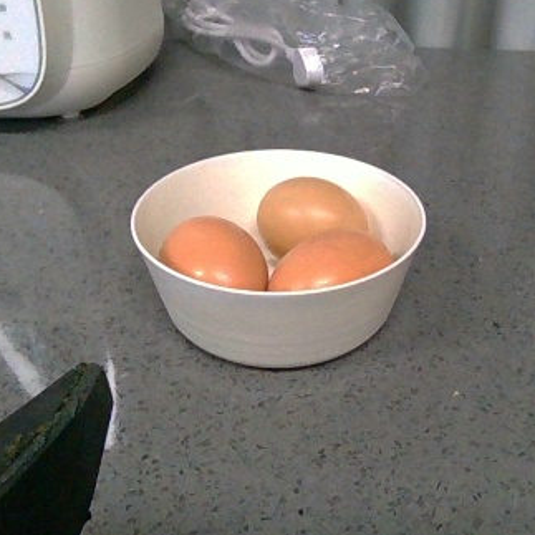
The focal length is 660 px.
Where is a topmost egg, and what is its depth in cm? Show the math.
Location: (302, 207)
Opposite edges: (257, 225), (353, 197)
Size in the image = sqrt((353 - 257)**2 + (225 - 197)**2) = 100 px
Real size ~ 4.6 cm
Distance = focal length * real size / size in the image = 660 * 4.6 / 100 = 30.4 cm
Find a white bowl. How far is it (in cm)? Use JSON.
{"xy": [254, 328], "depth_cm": 23.3}
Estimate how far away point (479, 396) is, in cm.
24.5
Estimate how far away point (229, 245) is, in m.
0.256
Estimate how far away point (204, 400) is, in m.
0.241
